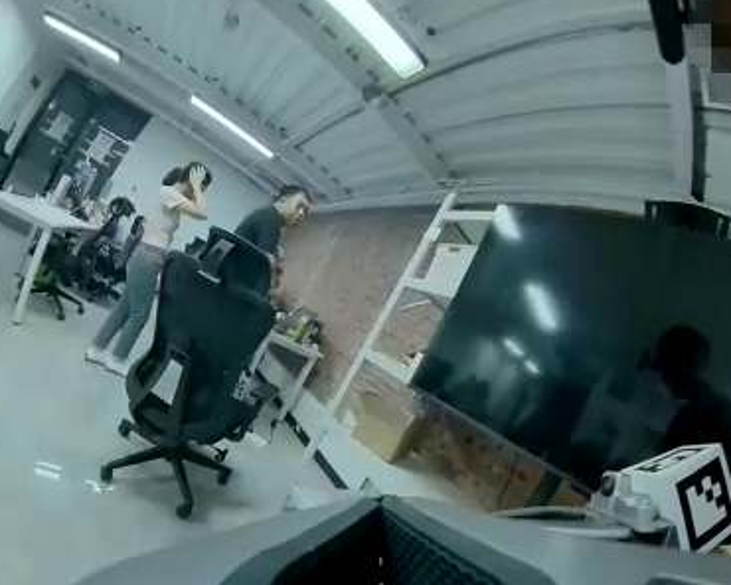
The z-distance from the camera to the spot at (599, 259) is 26 in.
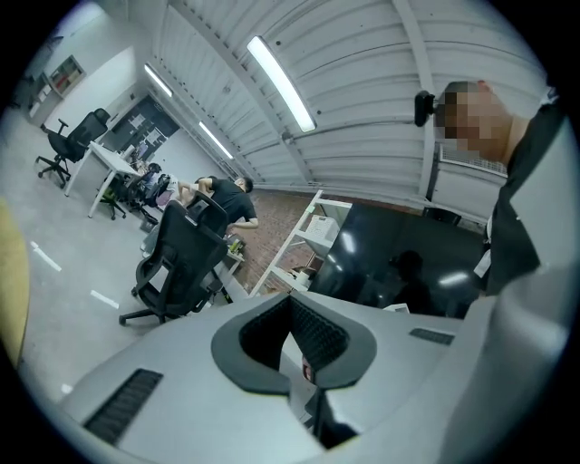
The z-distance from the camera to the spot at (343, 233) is 32 in.
